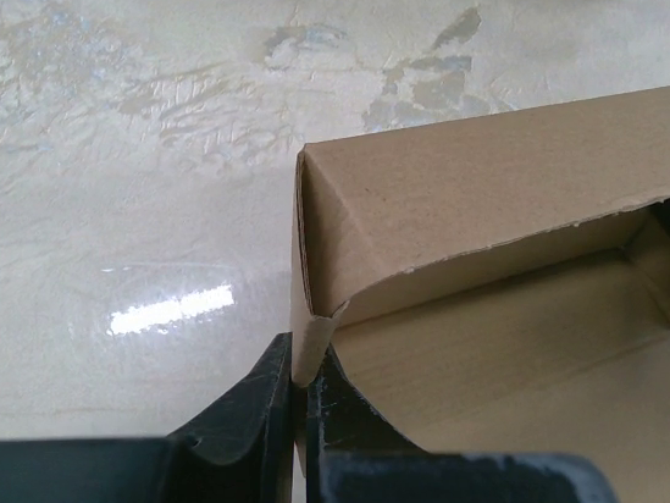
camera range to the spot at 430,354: 20.2 cm.
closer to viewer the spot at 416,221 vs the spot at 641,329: The spot at 416,221.
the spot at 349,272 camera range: 9.4 cm.
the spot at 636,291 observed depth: 22.9 cm.
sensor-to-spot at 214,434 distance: 7.5 cm.
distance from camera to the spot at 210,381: 23.0 cm.
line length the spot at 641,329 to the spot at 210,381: 20.6 cm.
